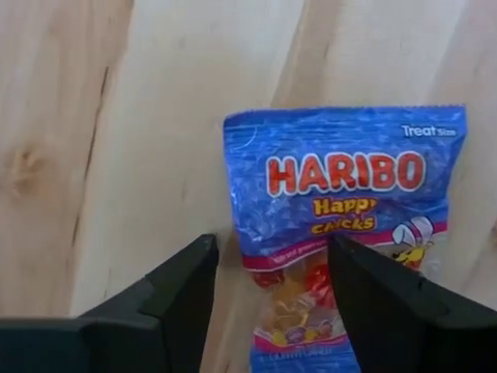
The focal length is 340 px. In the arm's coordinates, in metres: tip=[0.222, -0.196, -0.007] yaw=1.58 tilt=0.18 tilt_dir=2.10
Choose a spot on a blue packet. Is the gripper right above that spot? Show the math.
Blue packet: pixel (343, 217)
Spot straight below the gripper: (273, 248)
Offset right in the picture ≈ 0.019 m
Offset up in the picture ≈ 0.013 m
Picture right, in the arm's axes = (cos(yaw), sin(yaw)) = (cos(1.58), sin(1.58)) = (-0.009, 1.000)
Picture up, in the arm's axes = (-sin(yaw), cos(yaw)) = (-1.000, -0.009)
Move = offset right × picture right + offset up × picture up = 0.019 × (-0.009, 1.000) + 0.013 × (-1.000, -0.009) = (-0.013, 0.019) m
Goal = tip + move = (0.222, -0.196) + (-0.013, 0.019) = (0.209, -0.177) m
Length of the move = √((-0.013)² + 0.019²) = 0.023 m
Lined up (within 0.02 m)? 0.023 ≥ 0.02, so no
